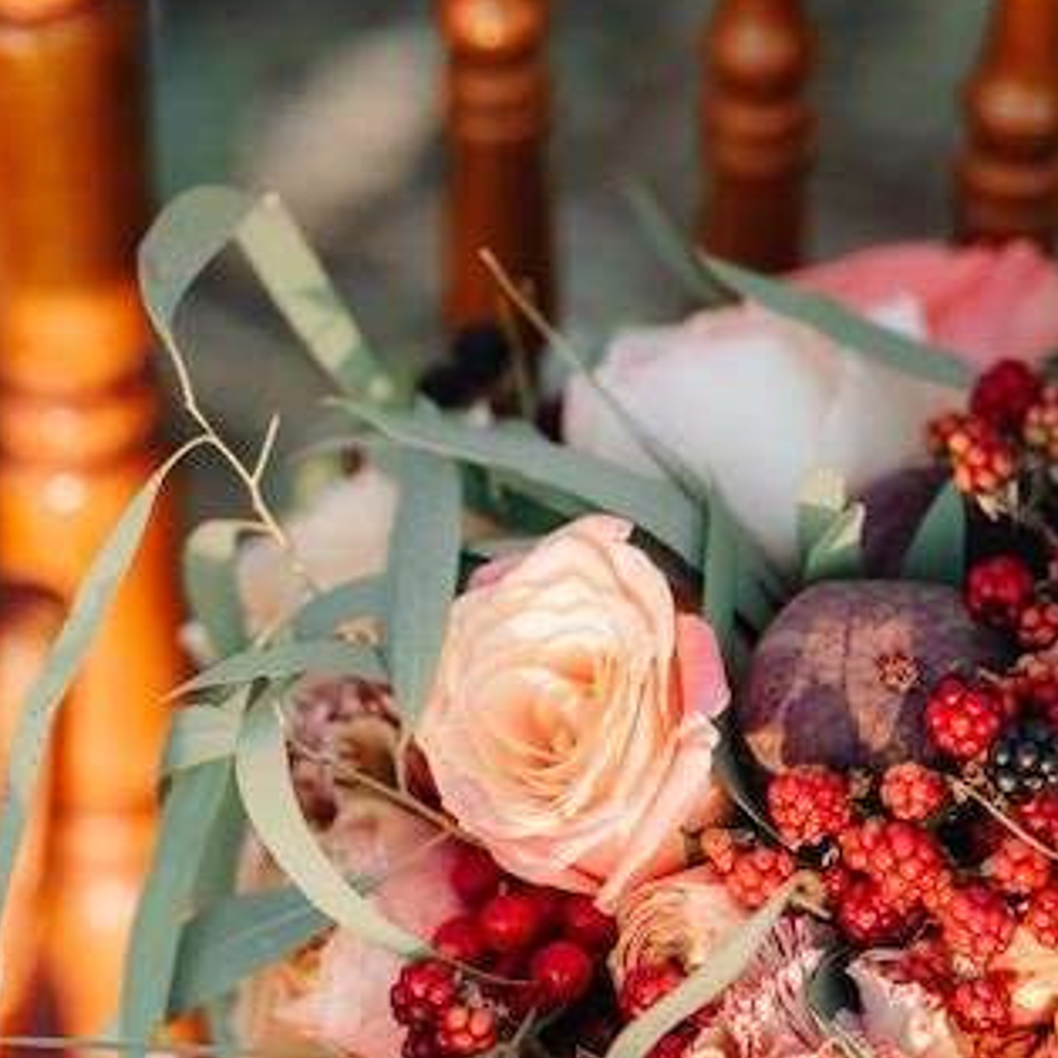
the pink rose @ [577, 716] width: 4.9 centimeters
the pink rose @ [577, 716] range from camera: 68.0 centimeters
